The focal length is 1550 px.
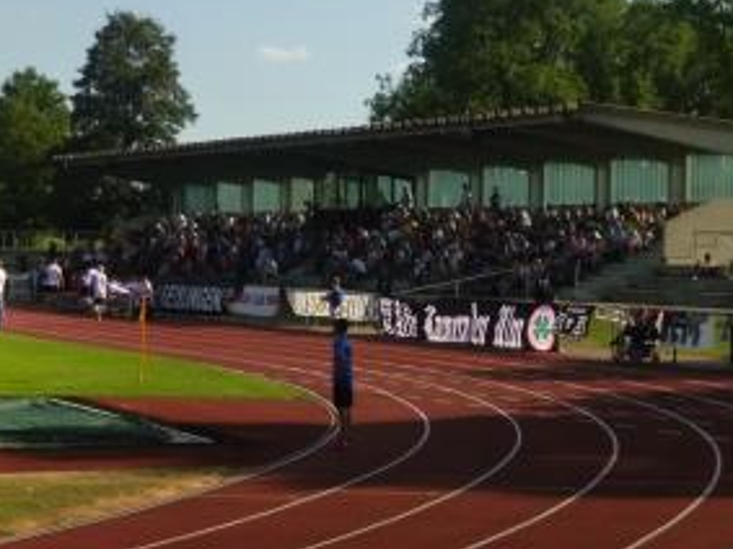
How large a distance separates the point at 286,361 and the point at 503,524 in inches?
758

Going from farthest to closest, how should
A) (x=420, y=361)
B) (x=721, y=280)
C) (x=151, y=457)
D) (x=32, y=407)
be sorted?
(x=721, y=280), (x=420, y=361), (x=32, y=407), (x=151, y=457)

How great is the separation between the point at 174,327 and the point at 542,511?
1157 inches

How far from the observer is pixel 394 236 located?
48.3 m

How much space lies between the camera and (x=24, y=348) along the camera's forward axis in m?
35.0

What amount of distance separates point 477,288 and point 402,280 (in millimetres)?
3635

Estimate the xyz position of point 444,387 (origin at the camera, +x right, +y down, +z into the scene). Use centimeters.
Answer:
(138, 199, 2761)

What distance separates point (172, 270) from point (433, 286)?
47.9 ft

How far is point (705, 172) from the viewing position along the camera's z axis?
46608mm

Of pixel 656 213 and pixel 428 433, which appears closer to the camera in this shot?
pixel 428 433

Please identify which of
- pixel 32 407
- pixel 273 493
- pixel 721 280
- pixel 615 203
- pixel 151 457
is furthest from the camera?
pixel 615 203

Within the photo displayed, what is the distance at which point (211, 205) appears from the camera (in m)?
68.4

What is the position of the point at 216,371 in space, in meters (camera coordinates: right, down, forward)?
(-2.92, 1.89, 30.91)

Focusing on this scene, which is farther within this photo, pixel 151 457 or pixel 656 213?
pixel 656 213

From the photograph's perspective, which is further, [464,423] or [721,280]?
[721,280]

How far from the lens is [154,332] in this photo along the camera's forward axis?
1620 inches

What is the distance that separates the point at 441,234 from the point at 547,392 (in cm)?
2024

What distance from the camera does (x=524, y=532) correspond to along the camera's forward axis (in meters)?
13.7

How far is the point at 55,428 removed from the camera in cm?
2117

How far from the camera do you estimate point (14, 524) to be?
1447 centimetres

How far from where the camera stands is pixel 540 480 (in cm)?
1685

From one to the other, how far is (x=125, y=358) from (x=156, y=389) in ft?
21.5

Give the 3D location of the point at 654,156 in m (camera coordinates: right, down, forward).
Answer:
(8.93, -3.65, 47.55)
